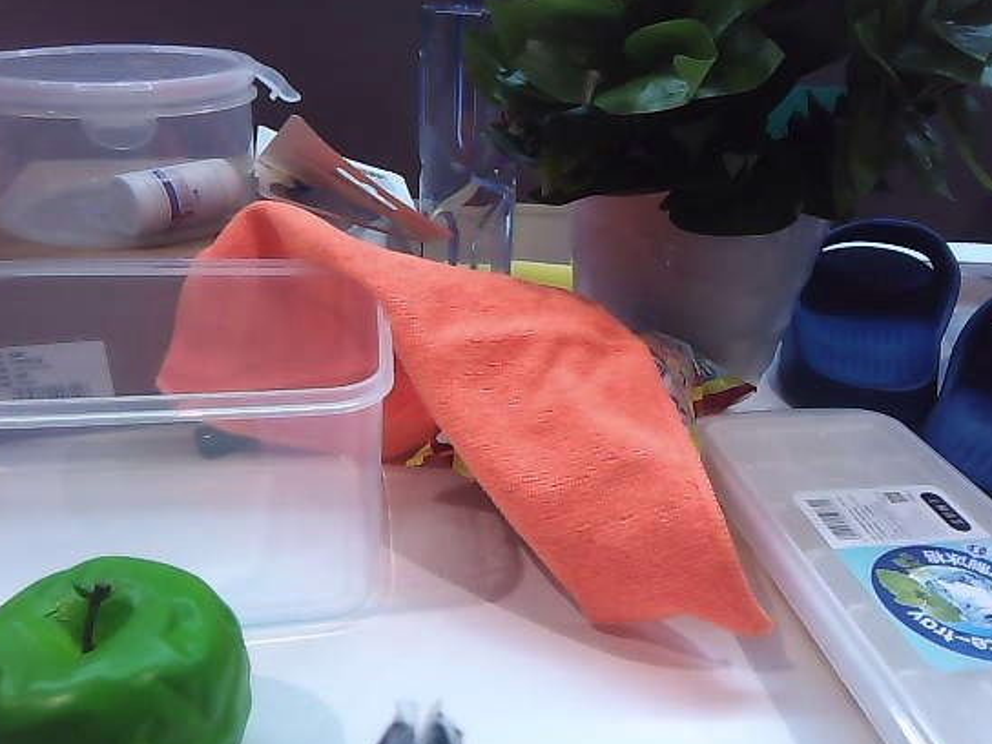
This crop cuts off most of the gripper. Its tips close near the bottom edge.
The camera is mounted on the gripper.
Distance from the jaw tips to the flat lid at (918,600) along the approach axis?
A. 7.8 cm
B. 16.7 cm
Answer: B
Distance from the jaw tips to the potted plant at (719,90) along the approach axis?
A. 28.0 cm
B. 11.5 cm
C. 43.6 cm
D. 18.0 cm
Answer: A
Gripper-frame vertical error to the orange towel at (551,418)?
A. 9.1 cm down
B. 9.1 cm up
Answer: A
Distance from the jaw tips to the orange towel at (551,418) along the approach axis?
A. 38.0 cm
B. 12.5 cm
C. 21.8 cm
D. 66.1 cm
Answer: C
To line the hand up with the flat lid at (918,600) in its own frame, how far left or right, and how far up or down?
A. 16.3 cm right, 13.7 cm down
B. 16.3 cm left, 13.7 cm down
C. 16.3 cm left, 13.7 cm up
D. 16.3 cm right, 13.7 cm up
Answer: A
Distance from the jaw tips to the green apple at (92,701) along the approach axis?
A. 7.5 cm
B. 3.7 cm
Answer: A
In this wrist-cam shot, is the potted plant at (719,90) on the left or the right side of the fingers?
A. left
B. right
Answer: B
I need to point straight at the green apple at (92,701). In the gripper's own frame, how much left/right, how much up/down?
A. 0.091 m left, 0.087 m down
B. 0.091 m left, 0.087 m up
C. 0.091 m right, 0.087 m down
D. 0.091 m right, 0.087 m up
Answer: A
